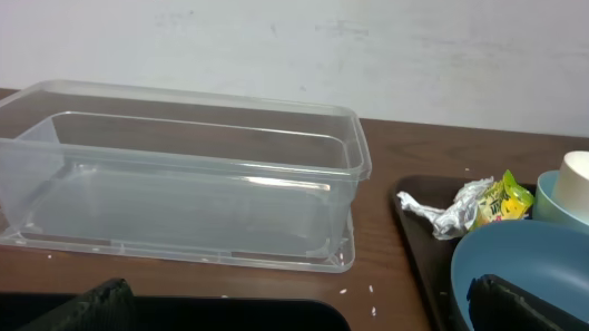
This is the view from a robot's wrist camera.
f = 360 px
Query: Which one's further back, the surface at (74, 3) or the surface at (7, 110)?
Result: The surface at (74, 3)
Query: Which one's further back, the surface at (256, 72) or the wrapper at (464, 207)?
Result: The surface at (256, 72)
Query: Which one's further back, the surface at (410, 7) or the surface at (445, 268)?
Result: The surface at (410, 7)
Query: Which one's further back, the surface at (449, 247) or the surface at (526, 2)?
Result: The surface at (526, 2)
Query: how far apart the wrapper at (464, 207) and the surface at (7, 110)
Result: Approximately 41.3 cm
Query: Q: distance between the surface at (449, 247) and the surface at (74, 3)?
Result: Approximately 58.0 cm
